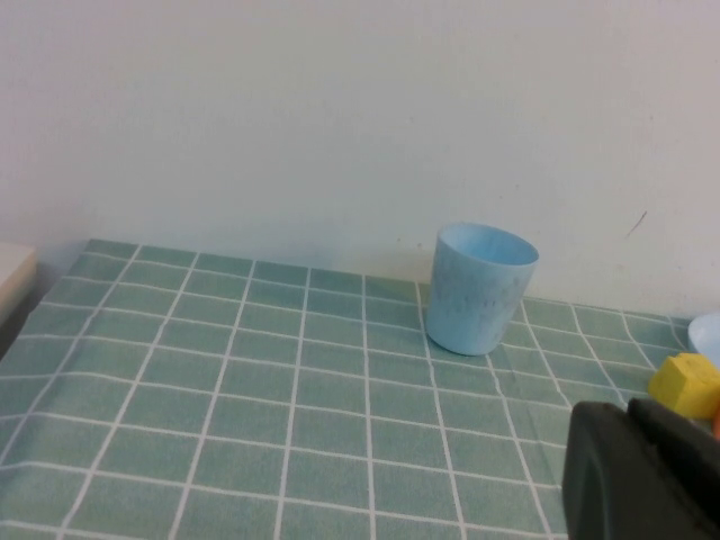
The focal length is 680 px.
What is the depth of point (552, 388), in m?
0.515
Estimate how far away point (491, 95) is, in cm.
55.2
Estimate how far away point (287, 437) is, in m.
0.405
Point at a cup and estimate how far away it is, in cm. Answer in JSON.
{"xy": [484, 264], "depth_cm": 48.5}
